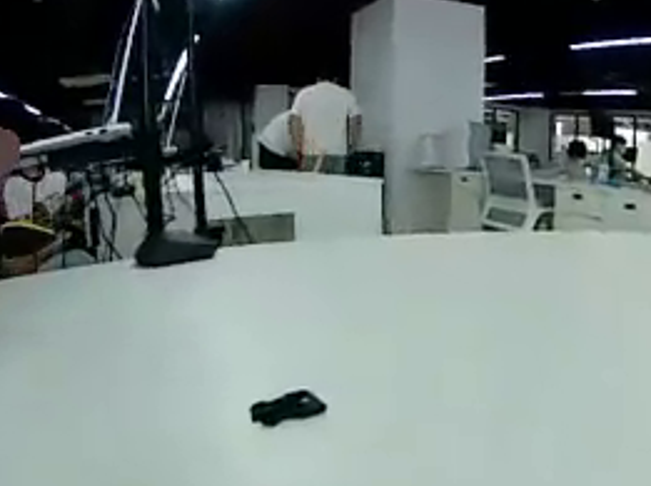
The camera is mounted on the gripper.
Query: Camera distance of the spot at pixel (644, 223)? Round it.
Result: 100 in
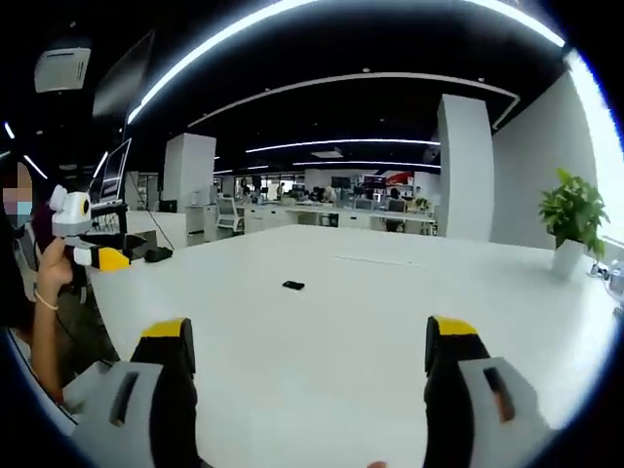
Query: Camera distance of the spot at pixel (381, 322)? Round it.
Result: 11 in
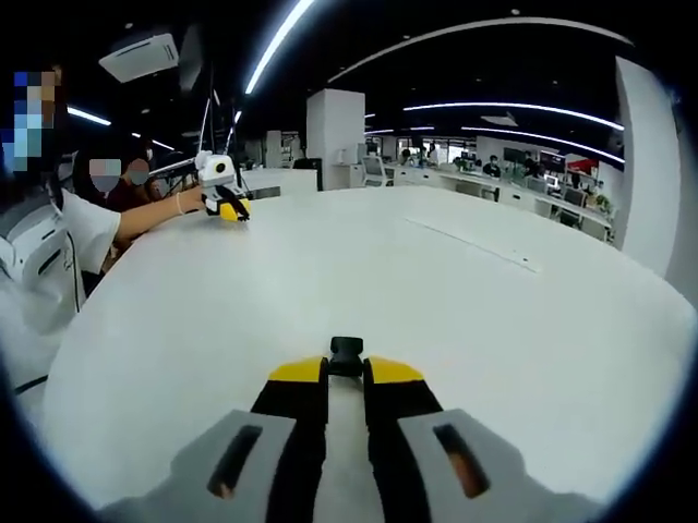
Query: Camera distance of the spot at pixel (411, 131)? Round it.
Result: 198 in
